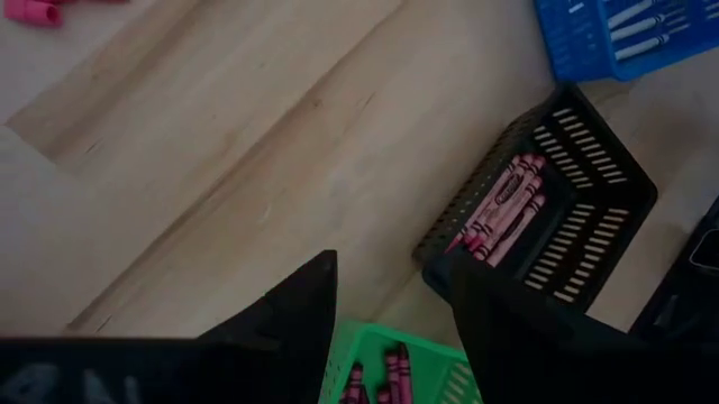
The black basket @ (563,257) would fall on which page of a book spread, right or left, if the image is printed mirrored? left
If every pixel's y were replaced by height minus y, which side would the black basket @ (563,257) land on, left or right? right
